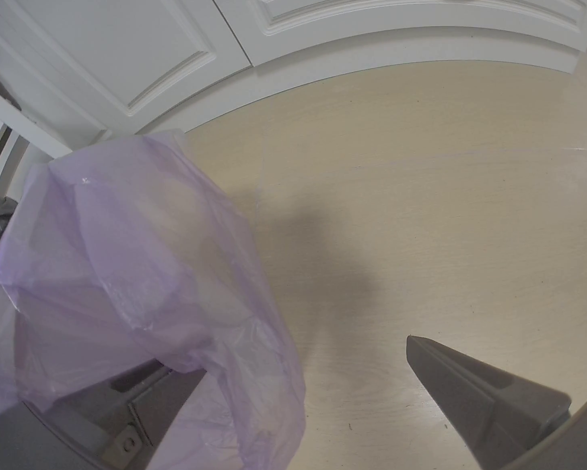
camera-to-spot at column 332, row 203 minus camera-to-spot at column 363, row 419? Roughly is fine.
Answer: approx. 10 cm
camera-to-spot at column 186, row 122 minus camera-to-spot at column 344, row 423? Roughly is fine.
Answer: approx. 31 cm
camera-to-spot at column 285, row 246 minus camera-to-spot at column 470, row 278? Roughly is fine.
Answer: approx. 10 cm
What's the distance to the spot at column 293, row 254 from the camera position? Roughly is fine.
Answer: approx. 26 cm
